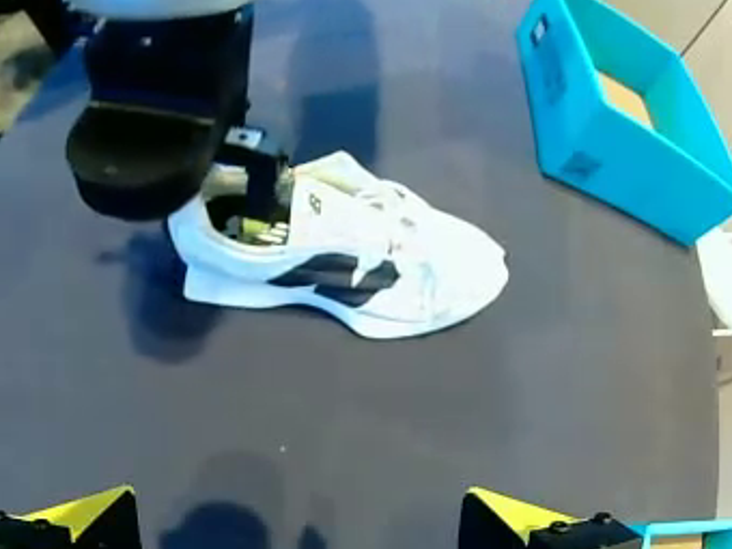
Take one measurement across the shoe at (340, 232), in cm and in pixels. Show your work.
Actual size ≈ 12.8 cm
Opposite edges: (323, 314), (356, 160)
Apparent size = √((356 - 323)² + (314 - 160)²) = 157 px
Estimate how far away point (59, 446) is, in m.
0.328
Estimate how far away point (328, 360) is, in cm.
37.9
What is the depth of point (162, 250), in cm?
39.4
